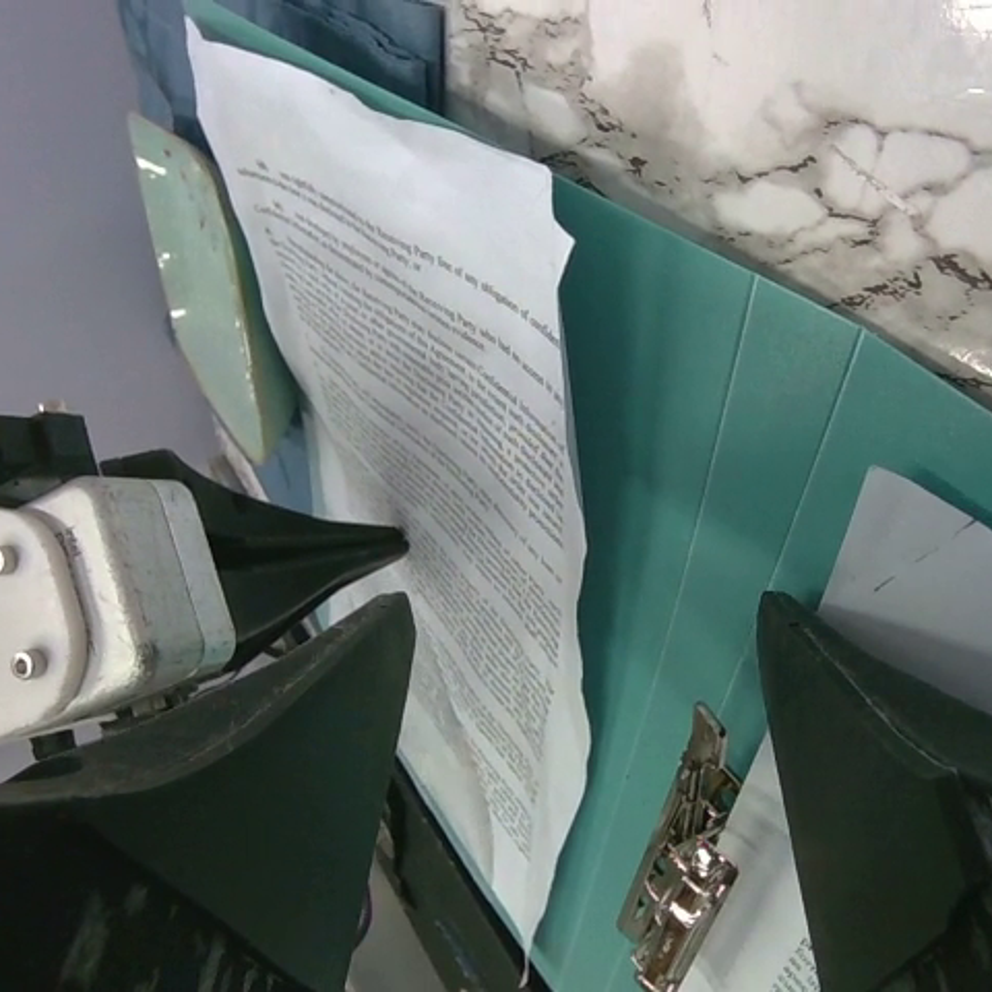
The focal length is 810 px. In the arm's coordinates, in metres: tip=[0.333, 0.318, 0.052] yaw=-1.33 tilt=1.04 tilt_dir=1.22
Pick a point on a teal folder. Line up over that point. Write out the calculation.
Teal folder: at (736, 408)
Where the gripper would land: (711, 563)
Gap right in the image ≈ 0.006 m
Gap up in the image ≈ 0.033 m
Image right, in the arm's axes = (cos(yaw), sin(yaw)) = (cos(-1.33), sin(-1.33)) = (0.238, -0.971)
Image up, in the arm's axes = (-sin(yaw), cos(yaw)) = (0.971, 0.238)
Move = gap right * image right + gap up * image up = 0.006 * (0.238, -0.971) + 0.033 * (0.971, 0.238) = (0.033, 0.002) m
Goal = tip + move = (0.333, 0.318) + (0.033, 0.002) = (0.366, 0.320) m
Distance to move = sqrt(0.033^2 + 0.002^2) = 0.033 m
Lined up to begin with (within 0.02 m)? 0.033 >= 0.02, so no
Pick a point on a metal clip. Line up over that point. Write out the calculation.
Metal clip: at (685, 877)
Where the gripper would land: (711, 563)
Gap right in the image ≈ 0.001 m
Gap up in the image ≈ -0.080 m
Image right, in the arm's axes = (cos(yaw), sin(yaw)) = (cos(-1.33), sin(-1.33)) = (0.238, -0.971)
Image up, in the arm's axes = (-sin(yaw), cos(yaw)) = (0.971, 0.238)
Move = gap right * image right + gap up * image up = 0.001 * (0.238, -0.971) + (-0.080) * (0.971, 0.238) = (-0.077, -0.020) m
Goal = tip + move = (0.333, 0.318) + (-0.077, -0.020) = (0.256, 0.298) m
Distance to move = sqrt((-0.077)^2 + (-0.020)^2) = 0.080 m
Lined up to begin with (within 0.02 m)? 0.080 >= 0.02, so no
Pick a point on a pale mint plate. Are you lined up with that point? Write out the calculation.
Pale mint plate: at (207, 277)
Where the gripper would land: (711, 563)
Gap right in the image ≈ -0.337 m
Gap up in the image ≈ 0.033 m
Image right, in the arm's axes = (cos(yaw), sin(yaw)) = (cos(-1.33), sin(-1.33)) = (0.238, -0.971)
Image up, in the arm's axes = (-sin(yaw), cos(yaw)) = (0.971, 0.238)
Move = gap right * image right + gap up * image up = -0.337 * (0.238, -0.971) + 0.033 * (0.971, 0.238) = (-0.048, 0.335) m
Goal = tip + move = (0.333, 0.318) + (-0.048, 0.335) = (0.285, 0.653) m
Distance to move = sqrt((-0.048)^2 + 0.335^2) = 0.338 m
Lined up (within 0.02 m)? 0.338 >= 0.02, so no
